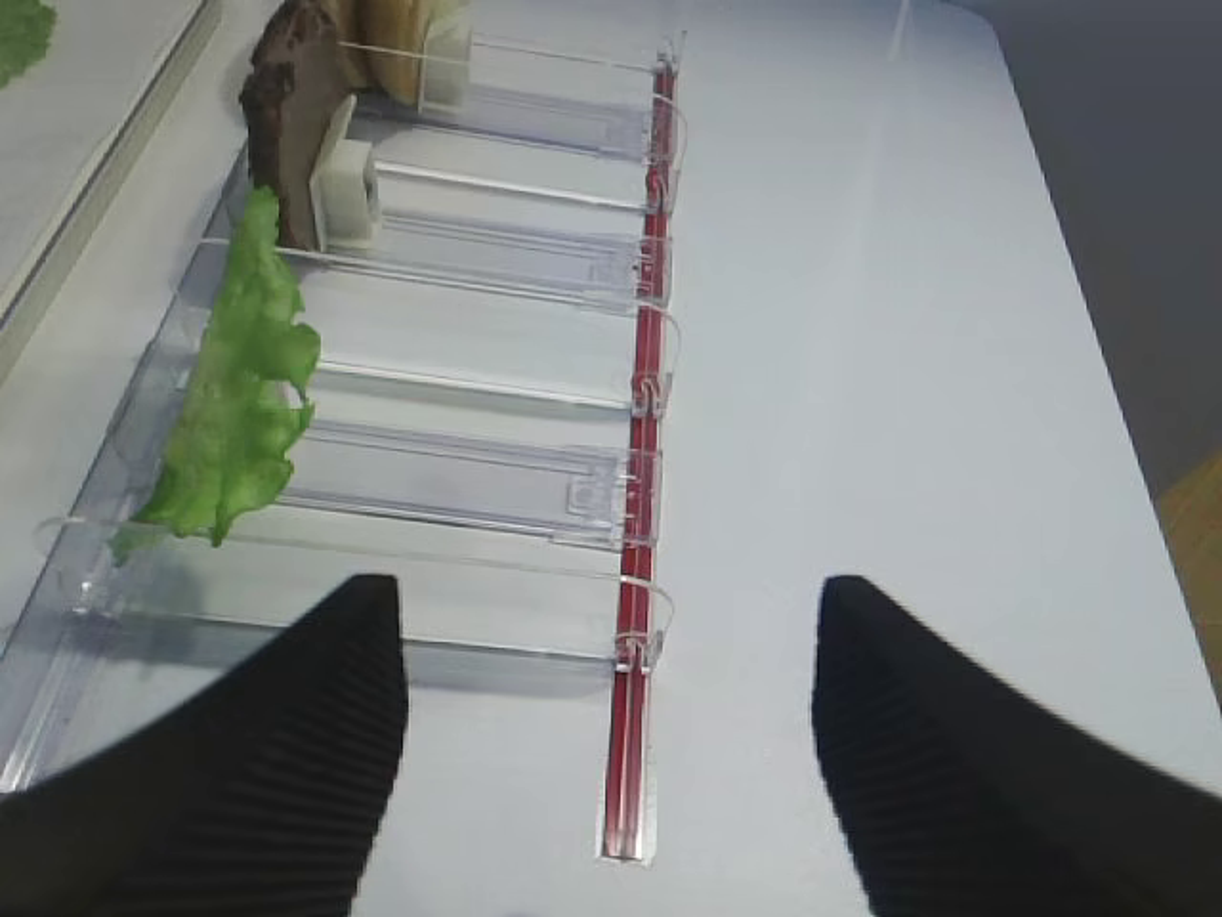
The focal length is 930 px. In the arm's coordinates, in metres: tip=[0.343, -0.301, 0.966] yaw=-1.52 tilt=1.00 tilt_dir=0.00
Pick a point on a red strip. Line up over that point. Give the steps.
Red strip: pixel (631, 696)
Spot straight below the gripper: (561, 872)
Offset right in the picture ≈ 0.021 m
Offset up in the picture ≈ 0.051 m
Picture right, in the arm's axes = (cos(yaw), sin(yaw)) = (cos(-1.52), sin(-1.52)) = (0.051, -0.999)
Picture up, in the arm's axes = (-sin(yaw), cos(yaw)) = (0.999, 0.051)
Move = offset right × picture right + offset up × picture up = 0.021 × (0.051, -0.999) + 0.051 × (0.999, 0.051) = (0.052, -0.018) m
Goal = tip + move = (0.343, -0.301) + (0.052, -0.018) = (0.395, -0.319) m
Distance to move = √(0.052² + (-0.018)²) = 0.055 m
Lined up already (within 0.02 m)? 0.055 ≥ 0.02, so no
